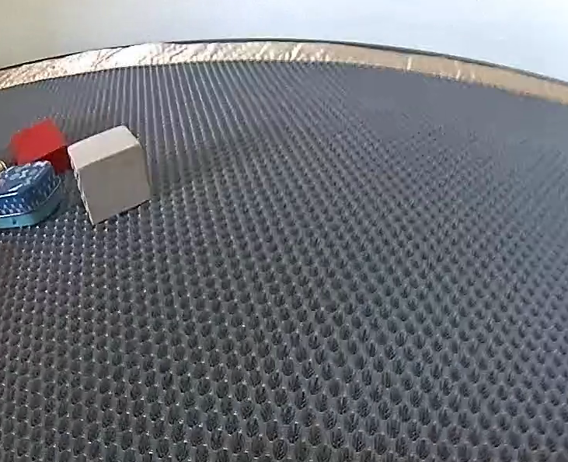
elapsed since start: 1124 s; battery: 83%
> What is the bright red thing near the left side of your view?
It looks like a red block.
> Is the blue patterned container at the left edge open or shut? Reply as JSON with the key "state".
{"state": "shut"}
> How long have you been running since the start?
1124 seconds
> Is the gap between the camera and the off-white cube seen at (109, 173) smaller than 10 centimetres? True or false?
False
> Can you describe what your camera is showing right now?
A pale block, a red block and a blue patterned tin sit together at the left of a dark grey textured surface with a shiny, light-coloured strip along its far edge.
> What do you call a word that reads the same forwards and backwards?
A palindrome
